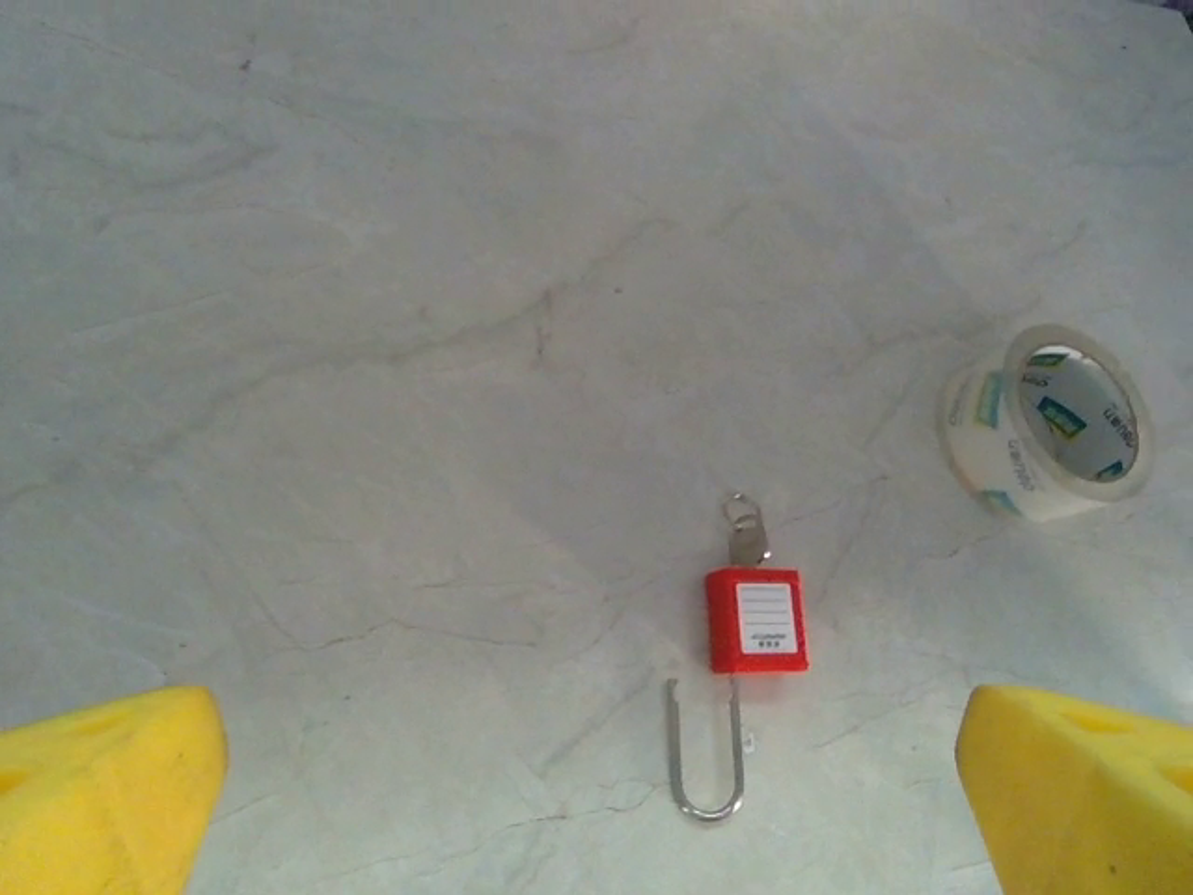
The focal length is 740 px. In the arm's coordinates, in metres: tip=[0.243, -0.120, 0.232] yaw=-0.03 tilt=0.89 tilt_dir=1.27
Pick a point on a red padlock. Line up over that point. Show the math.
Red padlock: pixel (755, 621)
Spot straight below the gripper: (417, 747)
Gap right in the image ≈ 0.138 m
Gap up in the image ≈ 0.050 m
Image right, in the arm's axes = (cos(yaw), sin(yaw)) = (cos(-0.03), sin(-0.03)) = (1.000, -0.030)
Image up, in the arm's axes = (-sin(yaw), cos(yaw)) = (0.030, 1.000)
Move = gap right · image right + gap up · image up = 0.138 · (1.000, -0.030) + 0.050 · (0.030, 1.000) = (0.140, 0.046) m
Goal = tip + move = (0.243, -0.120) + (0.140, 0.046) = (0.383, -0.074) m
Length of the move = √(0.140² + 0.046²) = 0.147 m
Lined up before the move (within 0.02 m)? 0.147 ≥ 0.02, so no
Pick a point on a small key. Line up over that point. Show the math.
Small key: pixel (746, 534)
Spot straight below the gripper: (417, 747)
Gap right in the image ≈ 0.148 m
Gap up in the image ≈ 0.095 m
Image right, in the arm's axes = (cos(yaw), sin(yaw)) = (cos(-0.03), sin(-0.03)) = (1.000, -0.030)
Image up, in the arm's axes = (-sin(yaw), cos(yaw)) = (0.030, 1.000)
Move = gap right · image right + gap up · image up = 0.148 · (1.000, -0.030) + 0.095 · (0.030, 1.000) = (0.151, 0.091) m
Goal = tip + move = (0.243, -0.120) + (0.151, 0.091) = (0.394, -0.029) m
Length of the move = √(0.151² + 0.091²) = 0.176 m
Lined up before the move (within 0.02 m)? 0.176 ≥ 0.02, so no
